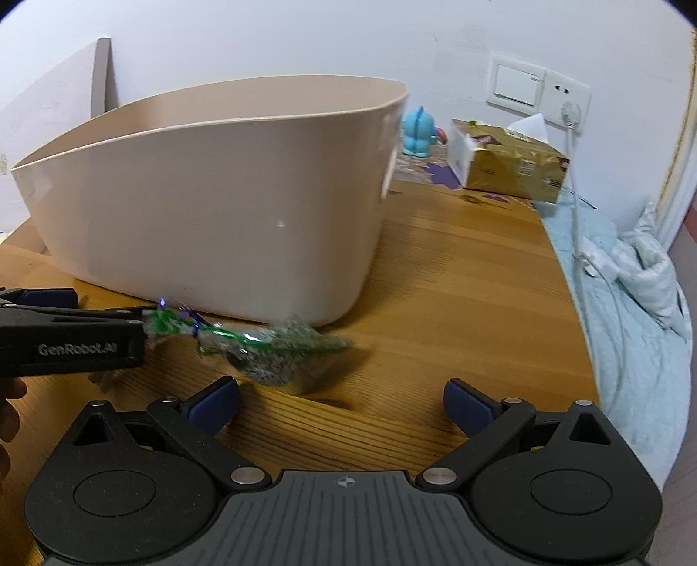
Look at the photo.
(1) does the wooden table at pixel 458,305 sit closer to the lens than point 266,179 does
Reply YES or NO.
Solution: NO.
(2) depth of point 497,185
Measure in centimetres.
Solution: 32.8 centimetres.
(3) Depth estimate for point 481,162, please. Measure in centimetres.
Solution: 30.9 centimetres.
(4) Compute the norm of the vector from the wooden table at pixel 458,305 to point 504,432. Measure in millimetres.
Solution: 141 millimetres.
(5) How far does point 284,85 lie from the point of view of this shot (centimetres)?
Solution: 24.1 centimetres.
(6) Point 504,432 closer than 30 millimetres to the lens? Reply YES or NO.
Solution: NO.
